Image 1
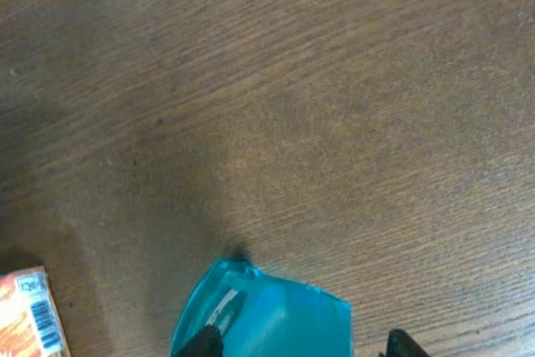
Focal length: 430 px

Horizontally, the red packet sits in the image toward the left.
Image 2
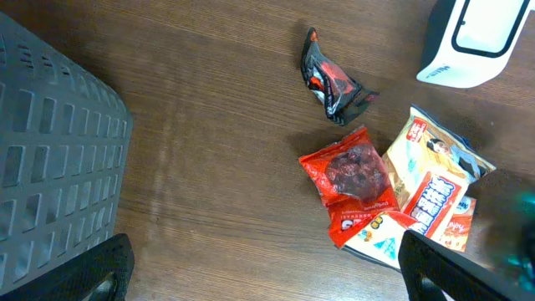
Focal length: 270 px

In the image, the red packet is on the right.
